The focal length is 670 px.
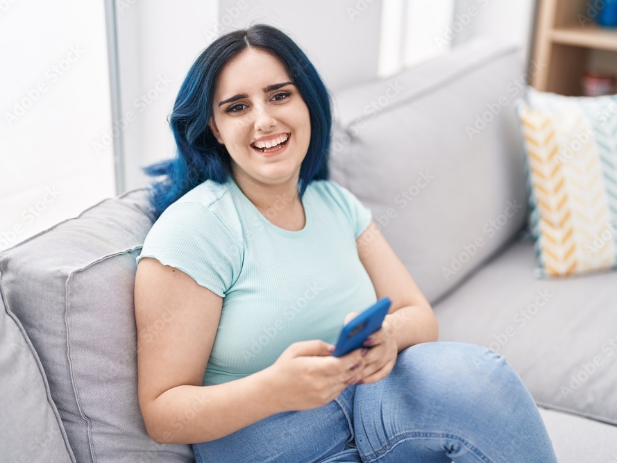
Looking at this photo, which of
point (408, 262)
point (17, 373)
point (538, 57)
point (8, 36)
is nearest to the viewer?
point (17, 373)

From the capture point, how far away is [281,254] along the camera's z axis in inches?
42.3

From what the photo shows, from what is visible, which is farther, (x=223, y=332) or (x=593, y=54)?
(x=593, y=54)

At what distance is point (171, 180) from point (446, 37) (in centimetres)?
173

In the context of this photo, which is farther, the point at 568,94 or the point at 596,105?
the point at 568,94

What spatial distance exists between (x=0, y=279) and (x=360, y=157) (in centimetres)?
79

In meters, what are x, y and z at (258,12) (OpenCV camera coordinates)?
(-0.11, -0.48, 1.47)

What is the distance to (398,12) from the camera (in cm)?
232

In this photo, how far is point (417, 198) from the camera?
4.93ft

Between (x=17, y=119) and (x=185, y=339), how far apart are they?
23.4 inches

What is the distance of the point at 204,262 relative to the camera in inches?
38.0

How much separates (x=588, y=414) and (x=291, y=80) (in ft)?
2.86

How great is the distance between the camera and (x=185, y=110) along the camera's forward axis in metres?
1.07

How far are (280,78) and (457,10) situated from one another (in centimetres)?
174

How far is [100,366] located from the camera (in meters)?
0.92

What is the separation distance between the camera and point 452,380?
0.96 meters

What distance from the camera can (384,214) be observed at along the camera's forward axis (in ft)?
4.75

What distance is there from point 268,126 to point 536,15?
2.01 metres

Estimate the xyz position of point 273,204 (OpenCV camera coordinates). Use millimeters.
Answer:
(-61, -47, 1149)

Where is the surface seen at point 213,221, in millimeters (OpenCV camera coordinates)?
(-145, -16, 1016)

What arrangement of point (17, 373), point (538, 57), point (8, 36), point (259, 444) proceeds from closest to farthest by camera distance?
1. point (17, 373)
2. point (259, 444)
3. point (8, 36)
4. point (538, 57)

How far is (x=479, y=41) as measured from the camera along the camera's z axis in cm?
206
